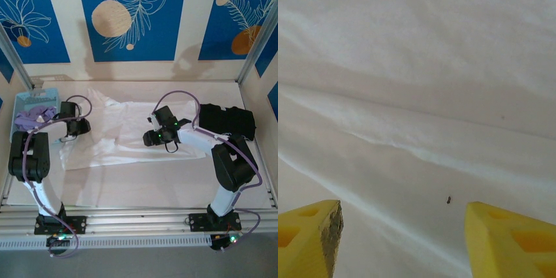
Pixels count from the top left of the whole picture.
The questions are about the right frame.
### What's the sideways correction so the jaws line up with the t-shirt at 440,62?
Estimate: 2.1 centimeters to the right.

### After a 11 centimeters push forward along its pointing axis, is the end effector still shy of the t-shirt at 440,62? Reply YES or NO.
NO

